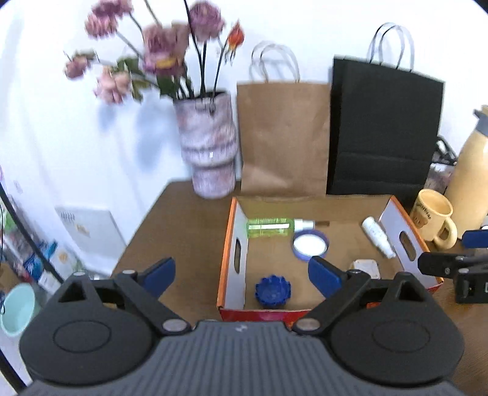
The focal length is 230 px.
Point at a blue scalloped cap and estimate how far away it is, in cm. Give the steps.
Pixel: (272, 291)
Opposite edges: (254, 291), (291, 291)
Size in the image = 291 − 254 = 37 px
True size ≈ 5.3 cm
Distance = focal length × true size ÷ size in the image = 230 × 5.3 ÷ 37 = 32.9 cm
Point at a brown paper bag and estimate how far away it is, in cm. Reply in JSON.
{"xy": [284, 134], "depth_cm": 47.7}
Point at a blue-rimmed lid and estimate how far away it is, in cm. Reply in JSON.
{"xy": [310, 244], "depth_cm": 39.7}
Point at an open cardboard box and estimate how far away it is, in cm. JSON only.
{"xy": [233, 259], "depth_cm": 33.2}
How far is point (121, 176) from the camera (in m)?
0.702
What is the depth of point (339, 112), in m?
0.398
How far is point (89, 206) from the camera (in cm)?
82.5
